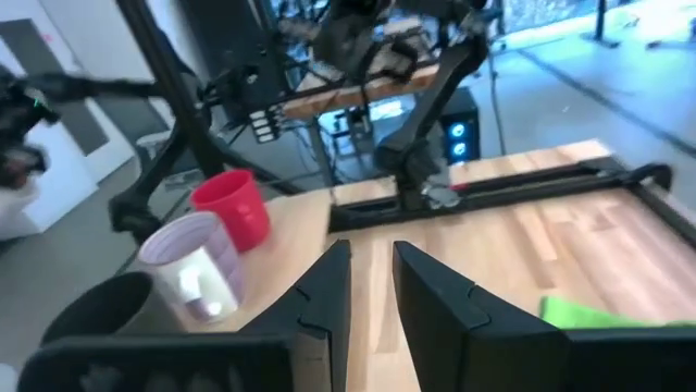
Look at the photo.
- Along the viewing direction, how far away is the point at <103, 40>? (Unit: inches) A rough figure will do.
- 150 inches.
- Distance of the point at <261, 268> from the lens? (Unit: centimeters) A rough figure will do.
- 45 centimeters.
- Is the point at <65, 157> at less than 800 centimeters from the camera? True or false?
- True.
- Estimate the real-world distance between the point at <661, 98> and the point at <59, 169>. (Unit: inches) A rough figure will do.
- 219 inches.
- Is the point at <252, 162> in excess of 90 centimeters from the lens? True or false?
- False.
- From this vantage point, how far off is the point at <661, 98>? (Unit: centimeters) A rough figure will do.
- 266 centimeters.
